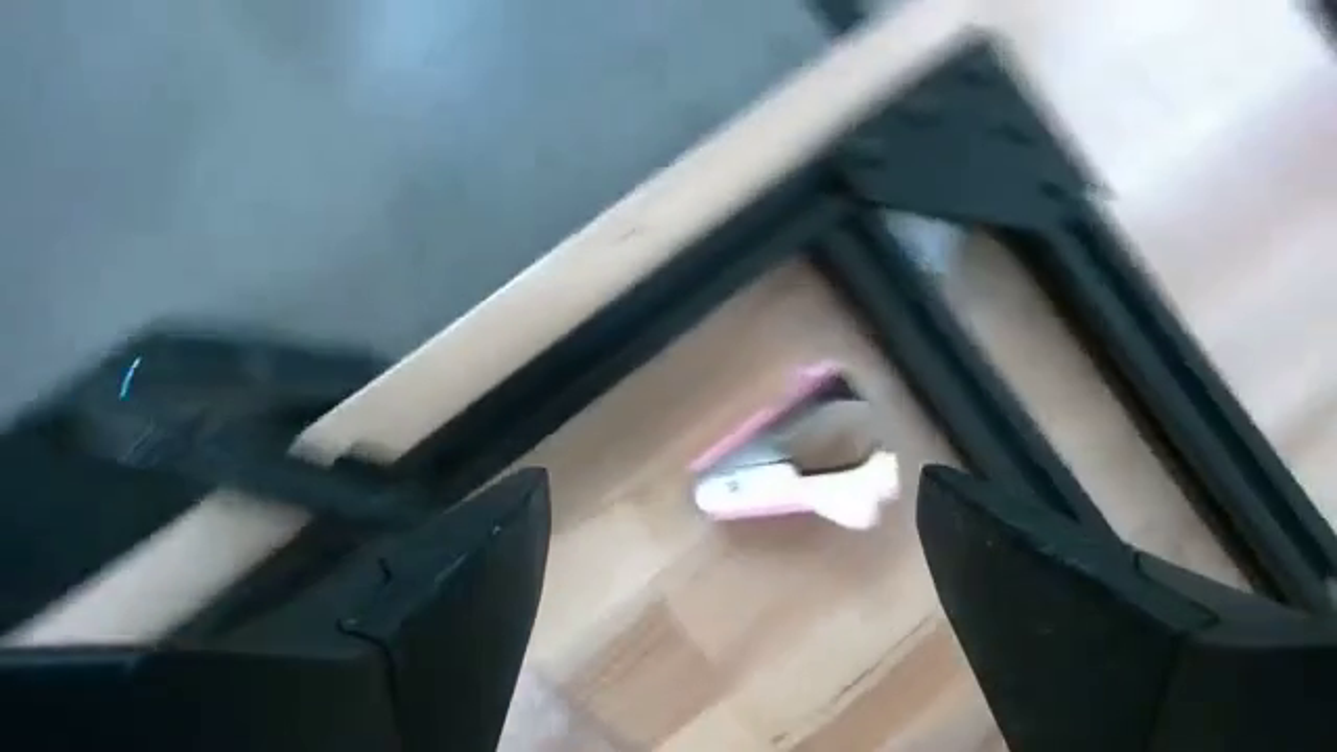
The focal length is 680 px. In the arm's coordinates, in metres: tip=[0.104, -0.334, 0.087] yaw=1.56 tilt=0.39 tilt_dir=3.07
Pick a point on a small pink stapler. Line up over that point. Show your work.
Small pink stapler: at (794, 464)
Spot straight below the gripper: (708, 445)
Offset right in the picture ≈ 0.025 m
Offset up in the picture ≈ -0.006 m
Picture right, in the arm's axes = (cos(yaw), sin(yaw)) = (cos(1.56), sin(1.56)) = (0.011, 1.000)
Picture up, in the arm's axes = (-sin(yaw), cos(yaw)) = (-1.000, 0.011)
Move = offset right × picture right + offset up × picture up = 0.025 × (0.011, 1.000) + (-0.006) × (-1.000, 0.011) = (0.006, 0.025) m
Goal = tip + move = (0.104, -0.334) + (0.006, 0.025) = (0.110, -0.309) m
Distance to move = √(0.006² + 0.025²) = 0.026 m
Lined up to begin with (within 0.02 m)? 0.026 ≥ 0.02, so no
